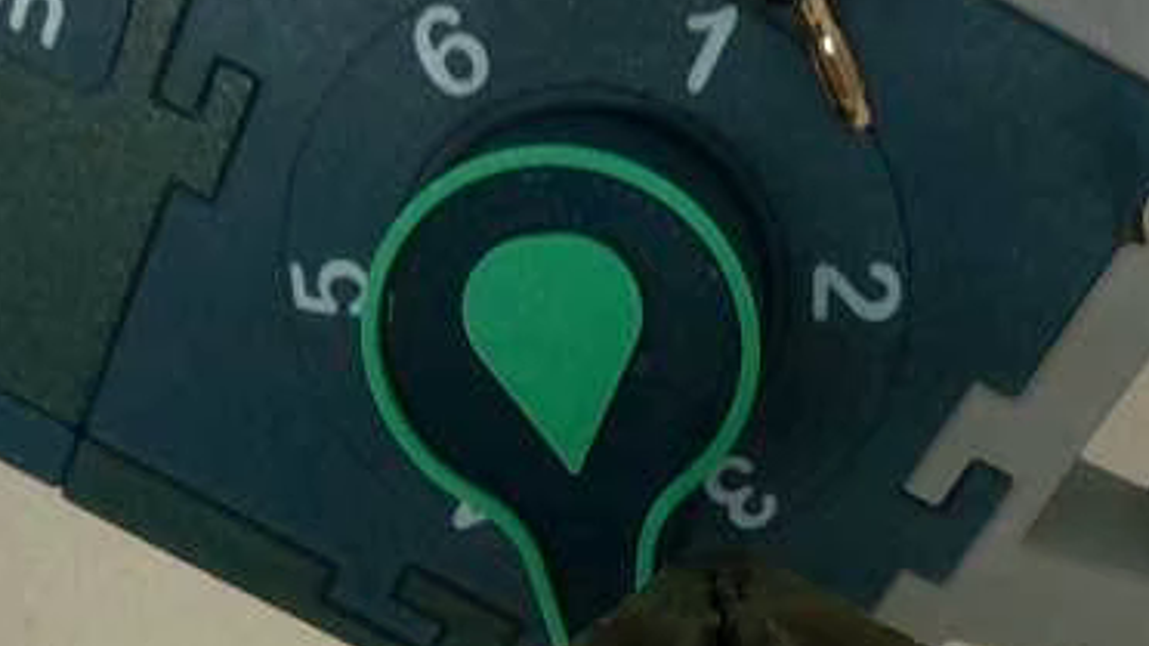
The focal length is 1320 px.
Is a teal-green knob in the frame? Write 1 for yes and 0 for no.
=> 1
